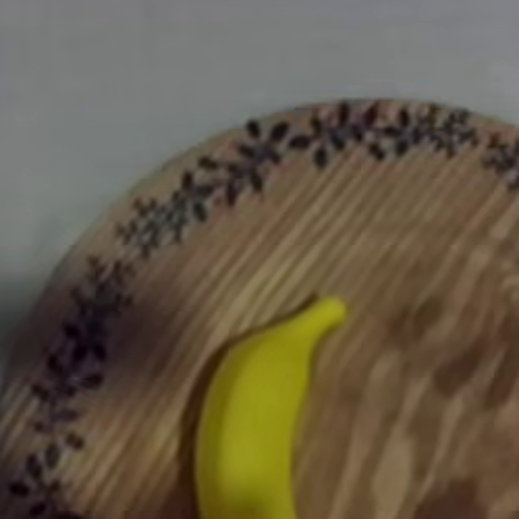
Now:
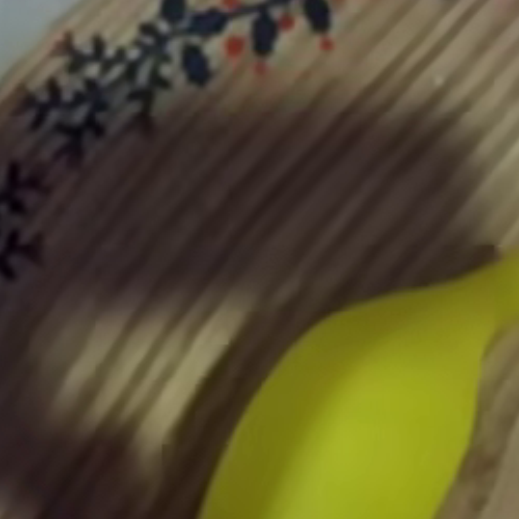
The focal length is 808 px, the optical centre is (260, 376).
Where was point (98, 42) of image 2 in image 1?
[153, 202]
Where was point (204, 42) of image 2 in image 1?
[203, 201]
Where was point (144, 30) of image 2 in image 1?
[174, 195]
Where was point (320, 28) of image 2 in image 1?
[258, 190]
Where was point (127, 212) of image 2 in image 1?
[172, 284]
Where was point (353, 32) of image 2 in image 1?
[274, 191]
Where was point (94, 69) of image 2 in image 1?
[152, 215]
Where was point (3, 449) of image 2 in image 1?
[115, 399]
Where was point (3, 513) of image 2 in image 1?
[116, 431]
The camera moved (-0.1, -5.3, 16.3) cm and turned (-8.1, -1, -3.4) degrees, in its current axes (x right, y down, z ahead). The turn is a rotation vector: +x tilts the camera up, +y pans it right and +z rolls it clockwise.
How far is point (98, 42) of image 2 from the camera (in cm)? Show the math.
Same point in image 1: (153, 202)
Lens distortion: too large to triangulate
Estimated depth ≈ 14.7 cm
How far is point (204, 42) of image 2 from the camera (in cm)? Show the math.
Same point in image 1: (203, 201)
Lens distortion: too large to triangulate
Estimated depth ≈ 14.8 cm
